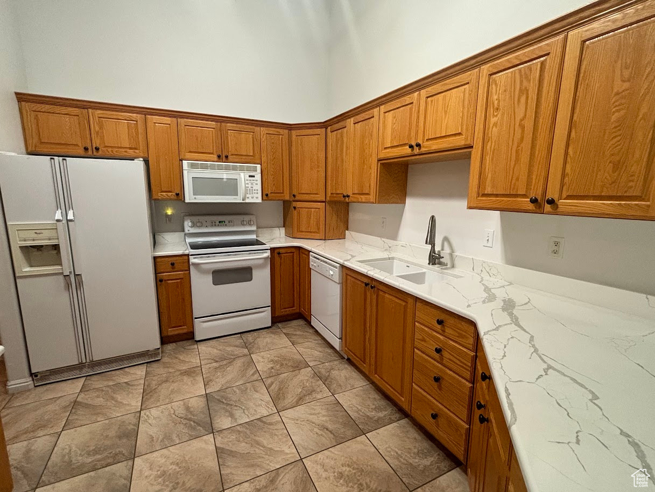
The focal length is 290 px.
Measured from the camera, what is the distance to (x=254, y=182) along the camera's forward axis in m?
3.19

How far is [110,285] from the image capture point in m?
2.39

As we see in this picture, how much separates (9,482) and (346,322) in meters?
2.03

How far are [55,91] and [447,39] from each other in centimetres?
343

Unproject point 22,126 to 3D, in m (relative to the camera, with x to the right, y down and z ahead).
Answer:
(-2.49, -0.97, 2.41)

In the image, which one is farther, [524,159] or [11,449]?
[11,449]

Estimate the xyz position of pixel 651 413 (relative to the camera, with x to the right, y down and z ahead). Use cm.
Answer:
(83, 43, 76)

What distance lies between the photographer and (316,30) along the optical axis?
3.61 m

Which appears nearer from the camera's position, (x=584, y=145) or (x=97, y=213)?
(x=584, y=145)

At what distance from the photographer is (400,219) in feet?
8.92

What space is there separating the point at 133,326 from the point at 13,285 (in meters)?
0.82

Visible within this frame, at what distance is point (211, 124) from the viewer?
2.99 metres

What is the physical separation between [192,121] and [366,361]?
108 inches

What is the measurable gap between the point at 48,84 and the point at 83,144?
71cm

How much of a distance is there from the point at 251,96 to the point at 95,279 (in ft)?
8.19

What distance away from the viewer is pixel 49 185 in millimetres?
2102

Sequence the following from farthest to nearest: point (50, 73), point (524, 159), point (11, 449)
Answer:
point (50, 73), point (11, 449), point (524, 159)

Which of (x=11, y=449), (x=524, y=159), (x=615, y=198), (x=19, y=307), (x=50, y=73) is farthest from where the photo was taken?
(x=50, y=73)

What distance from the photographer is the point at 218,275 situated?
294cm

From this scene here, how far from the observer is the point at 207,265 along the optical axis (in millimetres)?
2842

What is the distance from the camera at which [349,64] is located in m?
3.36

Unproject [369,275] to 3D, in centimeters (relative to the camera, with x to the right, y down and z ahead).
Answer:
(30, 21, 211)

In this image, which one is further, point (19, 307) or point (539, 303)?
point (19, 307)
